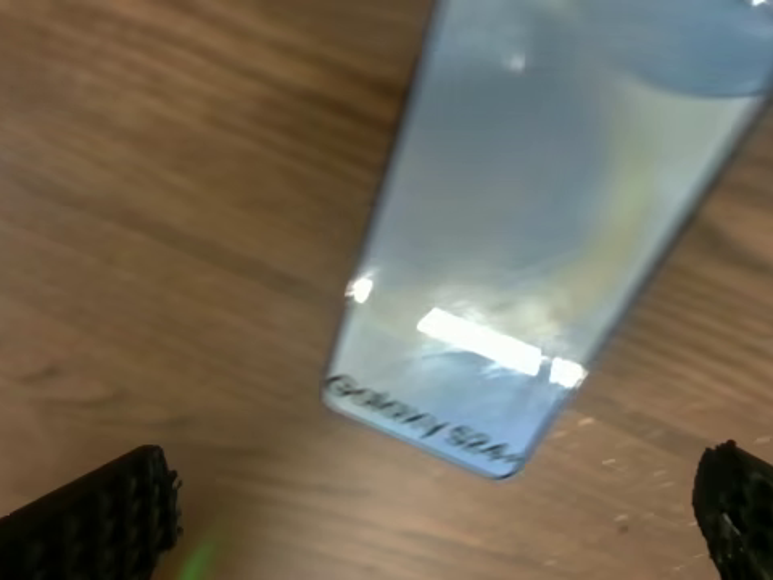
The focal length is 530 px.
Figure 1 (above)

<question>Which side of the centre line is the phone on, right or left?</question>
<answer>right</answer>
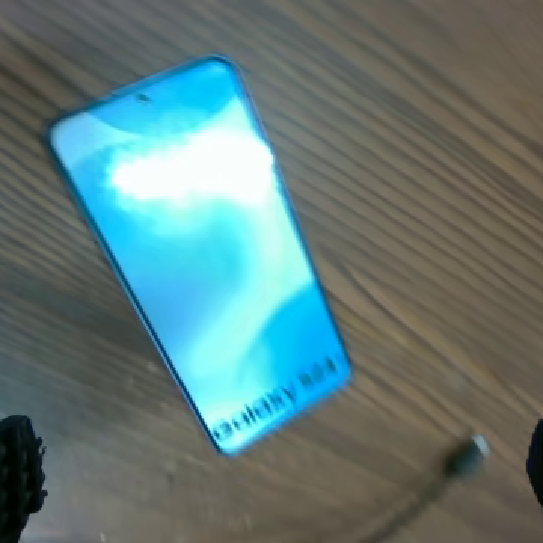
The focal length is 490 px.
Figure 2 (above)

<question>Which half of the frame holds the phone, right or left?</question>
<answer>left</answer>
